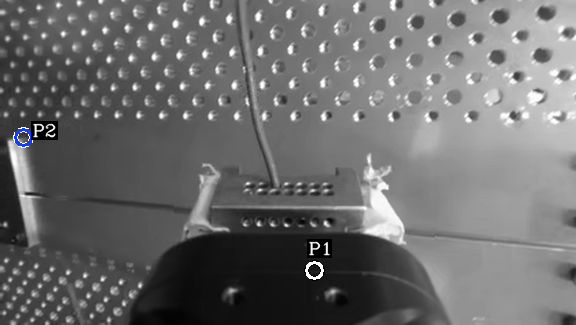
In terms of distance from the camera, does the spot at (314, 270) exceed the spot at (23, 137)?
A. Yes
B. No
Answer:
B
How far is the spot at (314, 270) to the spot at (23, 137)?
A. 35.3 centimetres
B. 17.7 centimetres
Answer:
A
